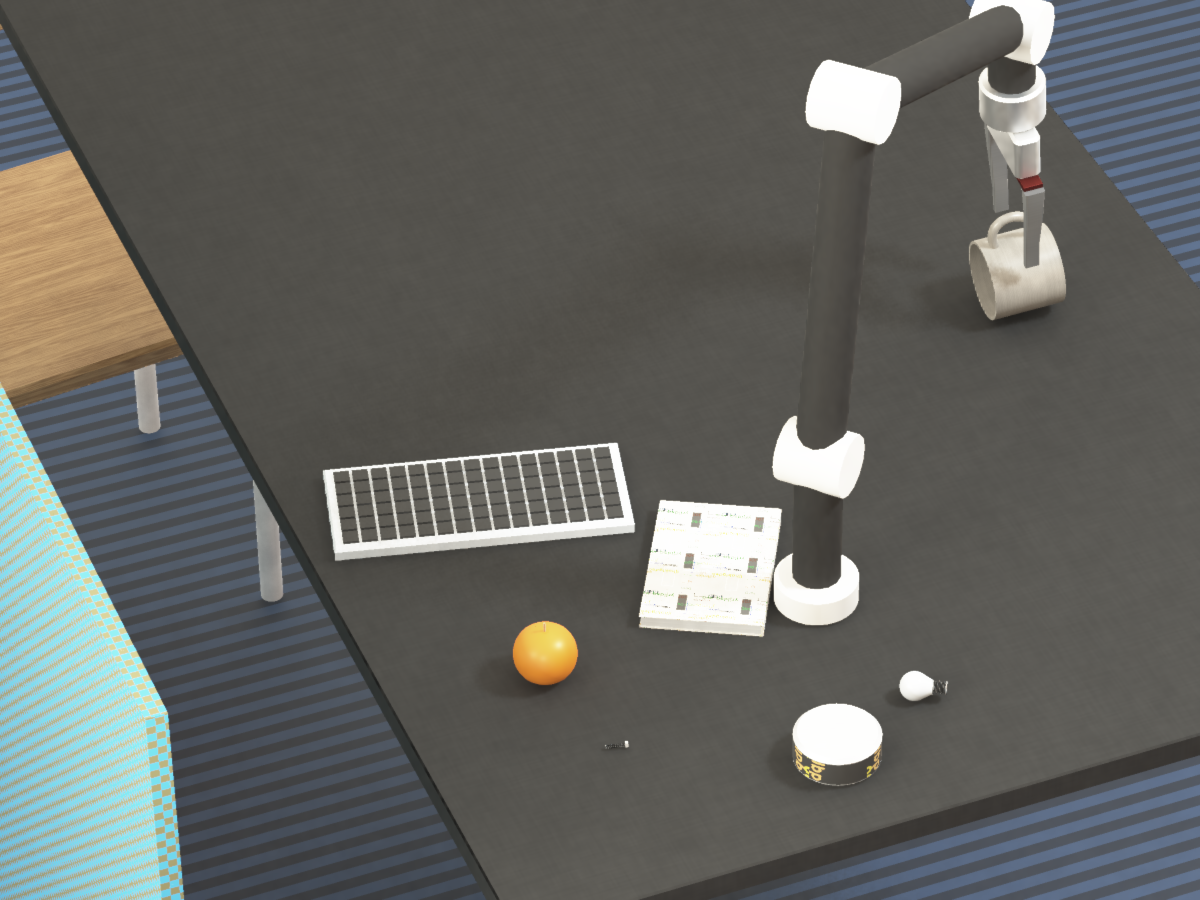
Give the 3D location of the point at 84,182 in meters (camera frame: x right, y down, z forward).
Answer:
(-0.637, -0.331, 6.462)

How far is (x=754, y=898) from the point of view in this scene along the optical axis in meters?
6.127

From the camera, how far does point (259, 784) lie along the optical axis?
6289 mm

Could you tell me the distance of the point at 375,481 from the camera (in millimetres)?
5279

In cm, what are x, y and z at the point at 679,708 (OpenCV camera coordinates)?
(7.7, 24.9, 503.5)

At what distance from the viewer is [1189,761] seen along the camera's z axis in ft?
20.667

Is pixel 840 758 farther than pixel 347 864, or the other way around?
pixel 347 864

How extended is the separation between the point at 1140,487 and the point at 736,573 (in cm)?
43.6

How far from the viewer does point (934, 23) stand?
19.432 feet

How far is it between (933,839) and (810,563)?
1.175m

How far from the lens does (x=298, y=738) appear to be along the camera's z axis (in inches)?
250.05

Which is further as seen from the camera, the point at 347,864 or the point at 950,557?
the point at 347,864

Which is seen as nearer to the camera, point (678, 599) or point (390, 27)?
point (678, 599)

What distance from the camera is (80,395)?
687.3 centimetres

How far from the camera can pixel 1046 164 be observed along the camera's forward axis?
5.712 metres

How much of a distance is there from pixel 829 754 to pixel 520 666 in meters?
0.323

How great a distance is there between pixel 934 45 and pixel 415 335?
75.3 cm
